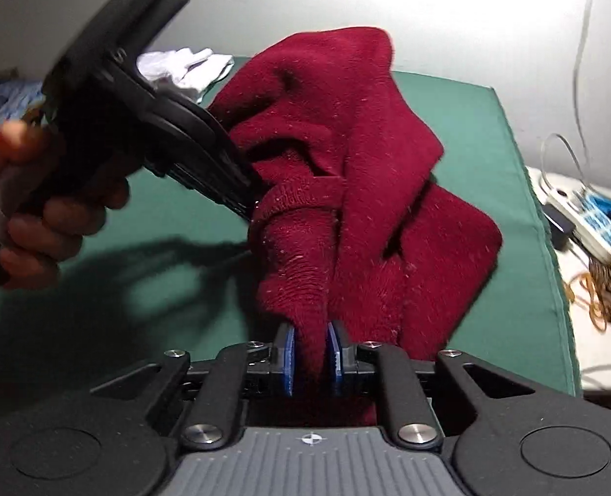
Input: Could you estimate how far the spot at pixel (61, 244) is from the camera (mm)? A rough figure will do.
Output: It's 166 millimetres away.
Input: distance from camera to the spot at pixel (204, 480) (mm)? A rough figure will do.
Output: The depth is 46 millimetres.
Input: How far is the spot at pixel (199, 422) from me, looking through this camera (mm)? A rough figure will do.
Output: Somewhere near 61 millimetres.
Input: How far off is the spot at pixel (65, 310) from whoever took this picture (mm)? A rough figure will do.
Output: 229 millimetres from the camera.
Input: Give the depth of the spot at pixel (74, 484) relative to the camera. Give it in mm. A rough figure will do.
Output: 39 millimetres or so.
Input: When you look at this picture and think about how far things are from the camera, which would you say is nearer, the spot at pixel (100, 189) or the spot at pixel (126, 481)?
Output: The spot at pixel (126, 481) sits closer.
